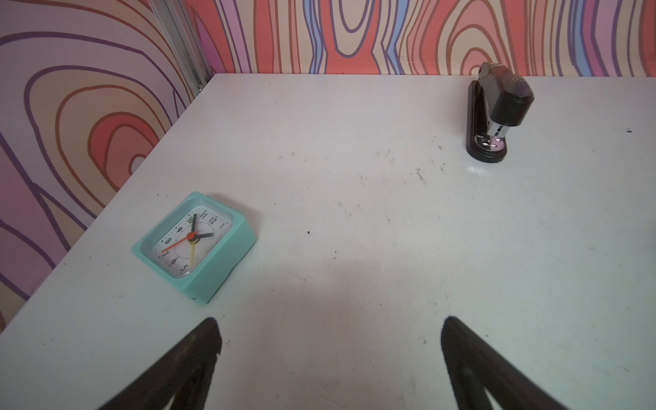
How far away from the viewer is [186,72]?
15.43 inches

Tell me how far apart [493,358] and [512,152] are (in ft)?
0.809

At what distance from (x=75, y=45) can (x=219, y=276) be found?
0.968 feet

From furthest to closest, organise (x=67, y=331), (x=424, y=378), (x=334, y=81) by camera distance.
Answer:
(x=334, y=81), (x=67, y=331), (x=424, y=378)

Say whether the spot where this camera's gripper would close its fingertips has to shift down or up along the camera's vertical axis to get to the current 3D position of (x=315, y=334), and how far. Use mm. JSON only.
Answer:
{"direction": "down", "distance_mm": 32}

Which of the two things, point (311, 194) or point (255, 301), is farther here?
point (311, 194)

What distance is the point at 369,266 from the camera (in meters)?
0.178

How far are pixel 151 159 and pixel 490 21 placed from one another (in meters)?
0.490

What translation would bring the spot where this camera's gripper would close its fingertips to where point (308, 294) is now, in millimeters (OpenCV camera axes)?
(-15, 13, 73)

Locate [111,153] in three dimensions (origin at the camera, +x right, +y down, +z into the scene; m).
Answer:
(-0.275, -0.056, 0.289)

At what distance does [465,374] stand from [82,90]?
406 millimetres

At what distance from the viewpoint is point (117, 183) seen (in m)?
0.297

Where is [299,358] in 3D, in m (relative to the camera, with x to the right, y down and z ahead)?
(-0.019, 0.093, 0.144)

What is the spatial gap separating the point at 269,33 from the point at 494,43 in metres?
0.354

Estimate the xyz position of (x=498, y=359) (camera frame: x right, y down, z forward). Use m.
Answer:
(0.051, 0.045, 0.069)

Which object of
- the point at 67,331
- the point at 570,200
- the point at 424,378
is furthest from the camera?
the point at 570,200

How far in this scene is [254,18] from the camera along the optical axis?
0.361 meters

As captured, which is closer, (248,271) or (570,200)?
(248,271)

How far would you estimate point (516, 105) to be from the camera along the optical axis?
0.661 ft

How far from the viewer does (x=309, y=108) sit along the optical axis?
31.3cm

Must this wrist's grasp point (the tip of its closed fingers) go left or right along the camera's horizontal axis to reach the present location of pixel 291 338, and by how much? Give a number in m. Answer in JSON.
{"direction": "left", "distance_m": 0.025}

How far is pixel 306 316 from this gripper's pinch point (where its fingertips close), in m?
0.070

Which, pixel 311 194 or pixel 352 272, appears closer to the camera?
pixel 352 272

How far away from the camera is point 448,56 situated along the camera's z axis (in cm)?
37.0

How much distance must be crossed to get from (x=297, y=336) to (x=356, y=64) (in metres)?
0.392

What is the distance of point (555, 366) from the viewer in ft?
0.447

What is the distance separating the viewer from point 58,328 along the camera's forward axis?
16.1 cm
